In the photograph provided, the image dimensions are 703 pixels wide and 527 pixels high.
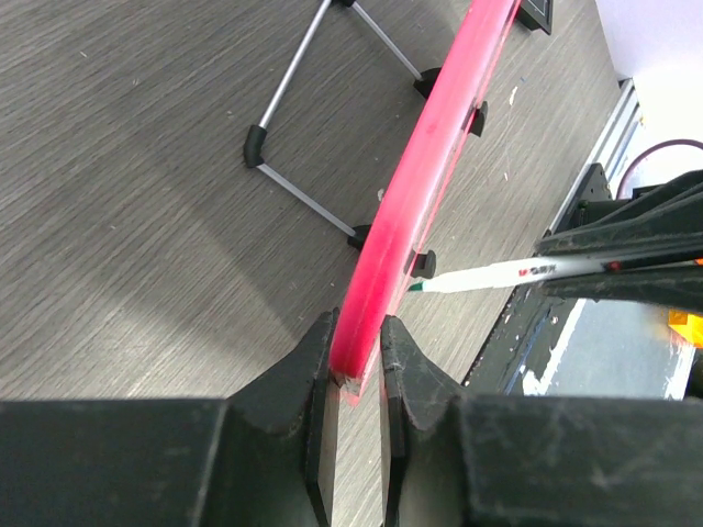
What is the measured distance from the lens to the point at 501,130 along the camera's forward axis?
48.1 cm

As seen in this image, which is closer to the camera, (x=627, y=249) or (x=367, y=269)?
(x=367, y=269)

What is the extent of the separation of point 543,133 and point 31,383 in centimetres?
52.9

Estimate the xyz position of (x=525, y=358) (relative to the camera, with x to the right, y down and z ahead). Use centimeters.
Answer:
(18.9, 10.3, 50.7)

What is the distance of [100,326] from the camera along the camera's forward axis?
9.41 inches

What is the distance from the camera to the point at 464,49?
0.13 metres

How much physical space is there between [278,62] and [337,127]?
2.34 inches

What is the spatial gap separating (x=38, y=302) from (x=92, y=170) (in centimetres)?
6.8

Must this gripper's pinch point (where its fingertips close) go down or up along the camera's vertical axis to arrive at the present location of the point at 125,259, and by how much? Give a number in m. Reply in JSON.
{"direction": "up", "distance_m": 0.021}

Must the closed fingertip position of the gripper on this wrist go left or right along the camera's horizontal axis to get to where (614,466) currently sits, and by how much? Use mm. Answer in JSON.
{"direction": "right", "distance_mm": 16}

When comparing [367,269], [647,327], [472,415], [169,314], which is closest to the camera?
[472,415]

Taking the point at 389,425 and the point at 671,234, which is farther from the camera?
the point at 671,234

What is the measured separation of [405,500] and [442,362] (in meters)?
0.36

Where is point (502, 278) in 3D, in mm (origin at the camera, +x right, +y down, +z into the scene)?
(62, 6, 192)

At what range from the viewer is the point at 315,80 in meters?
0.33

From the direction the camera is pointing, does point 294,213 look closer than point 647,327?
Yes

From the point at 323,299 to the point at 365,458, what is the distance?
0.13 meters

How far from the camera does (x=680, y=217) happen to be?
0.16 m

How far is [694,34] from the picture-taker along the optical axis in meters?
0.64

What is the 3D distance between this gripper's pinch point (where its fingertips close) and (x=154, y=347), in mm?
154

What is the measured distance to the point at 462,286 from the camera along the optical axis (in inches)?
7.79

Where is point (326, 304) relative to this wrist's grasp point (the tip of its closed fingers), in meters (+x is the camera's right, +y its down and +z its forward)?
(-0.019, 0.010, 0.183)

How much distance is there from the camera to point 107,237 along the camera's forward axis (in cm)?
24.2

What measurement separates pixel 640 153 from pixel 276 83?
26.92 inches

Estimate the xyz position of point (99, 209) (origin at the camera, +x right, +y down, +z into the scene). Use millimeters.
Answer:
(-126, -27, 240)

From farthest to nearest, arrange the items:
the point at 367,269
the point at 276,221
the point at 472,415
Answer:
1. the point at 276,221
2. the point at 367,269
3. the point at 472,415

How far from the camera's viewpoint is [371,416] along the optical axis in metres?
0.36
